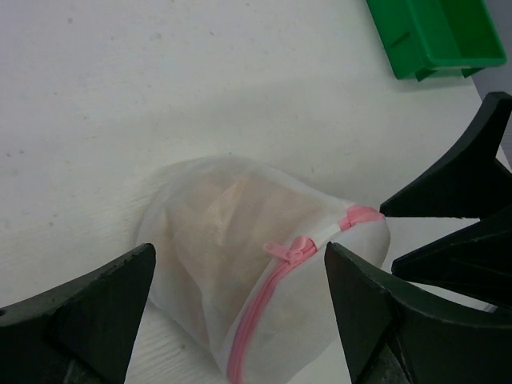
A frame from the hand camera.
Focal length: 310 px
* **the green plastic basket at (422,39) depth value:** 42.0 centimetres.
